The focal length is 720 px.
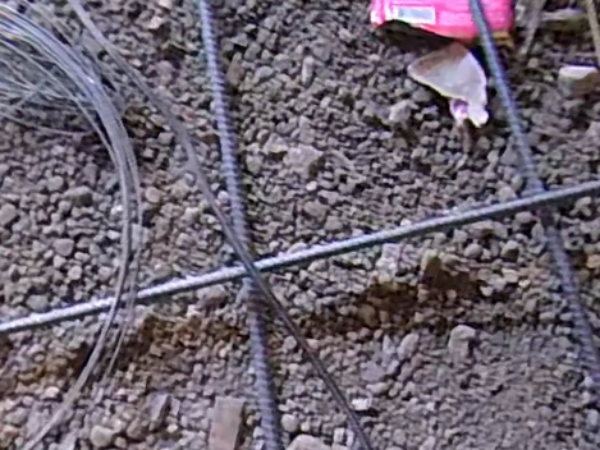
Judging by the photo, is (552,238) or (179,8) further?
(179,8)

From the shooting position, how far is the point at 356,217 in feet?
1.93

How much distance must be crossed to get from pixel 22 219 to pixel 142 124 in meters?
0.12

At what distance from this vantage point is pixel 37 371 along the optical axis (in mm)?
559

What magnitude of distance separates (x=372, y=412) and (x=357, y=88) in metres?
0.26

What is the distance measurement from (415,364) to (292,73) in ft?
0.85

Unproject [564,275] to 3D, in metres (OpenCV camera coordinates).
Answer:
(0.199, 0.038, 0.542)

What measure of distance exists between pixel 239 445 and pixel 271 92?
0.28 m

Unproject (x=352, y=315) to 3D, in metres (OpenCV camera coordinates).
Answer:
(0.041, 0.071, 0.570)

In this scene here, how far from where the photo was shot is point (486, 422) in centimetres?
55.8

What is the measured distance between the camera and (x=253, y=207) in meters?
0.58

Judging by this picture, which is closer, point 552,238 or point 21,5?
point 552,238

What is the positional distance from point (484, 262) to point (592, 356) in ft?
0.34

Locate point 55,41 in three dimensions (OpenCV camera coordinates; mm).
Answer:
(-201, -151, 593)

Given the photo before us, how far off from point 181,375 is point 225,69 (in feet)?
0.83

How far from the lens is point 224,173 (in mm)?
581

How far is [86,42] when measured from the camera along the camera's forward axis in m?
0.59

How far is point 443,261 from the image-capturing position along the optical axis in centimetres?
57.1

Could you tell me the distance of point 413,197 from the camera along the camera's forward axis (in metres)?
0.59

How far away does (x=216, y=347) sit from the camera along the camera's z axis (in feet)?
1.84
